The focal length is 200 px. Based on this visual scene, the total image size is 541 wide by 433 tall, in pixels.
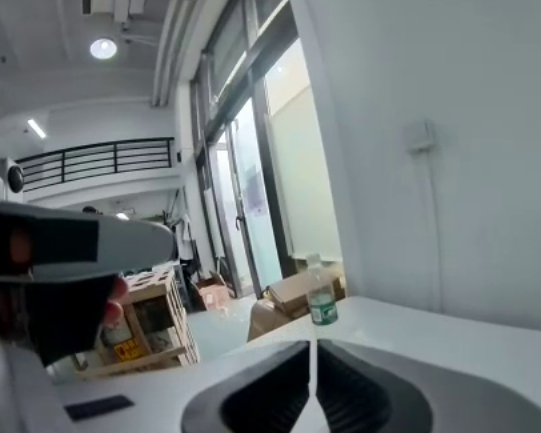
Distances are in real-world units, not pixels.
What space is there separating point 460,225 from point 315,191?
998 millimetres

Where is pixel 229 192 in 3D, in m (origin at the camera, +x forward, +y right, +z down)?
(3.075, -0.613, -0.362)

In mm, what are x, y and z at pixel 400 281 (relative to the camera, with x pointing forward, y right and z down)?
(550, 423, 213)

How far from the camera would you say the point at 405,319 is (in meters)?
0.407

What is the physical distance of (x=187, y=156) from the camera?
157.21 inches

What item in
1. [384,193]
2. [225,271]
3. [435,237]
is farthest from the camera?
[225,271]

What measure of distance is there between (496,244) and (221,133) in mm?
3160

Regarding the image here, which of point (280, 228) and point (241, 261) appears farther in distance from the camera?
point (241, 261)

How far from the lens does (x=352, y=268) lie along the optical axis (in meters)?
0.705

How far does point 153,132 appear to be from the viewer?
475.5 cm

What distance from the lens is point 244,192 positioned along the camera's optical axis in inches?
90.83

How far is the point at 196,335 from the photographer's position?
2.113 m

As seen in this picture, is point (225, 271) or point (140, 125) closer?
point (225, 271)

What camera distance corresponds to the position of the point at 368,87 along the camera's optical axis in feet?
1.895

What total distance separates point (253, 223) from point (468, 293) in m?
1.989

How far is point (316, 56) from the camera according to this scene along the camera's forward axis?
0.743 metres

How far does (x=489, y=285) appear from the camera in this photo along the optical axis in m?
0.308

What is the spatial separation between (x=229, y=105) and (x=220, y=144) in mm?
952

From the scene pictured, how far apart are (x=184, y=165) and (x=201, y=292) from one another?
96.41 inches

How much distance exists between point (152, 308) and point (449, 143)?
1.206 meters

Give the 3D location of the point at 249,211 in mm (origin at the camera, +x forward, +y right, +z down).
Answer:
(2243, -228, -59)

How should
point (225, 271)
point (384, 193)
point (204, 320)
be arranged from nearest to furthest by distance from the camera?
point (384, 193)
point (204, 320)
point (225, 271)

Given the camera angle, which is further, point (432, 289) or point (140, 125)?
point (140, 125)
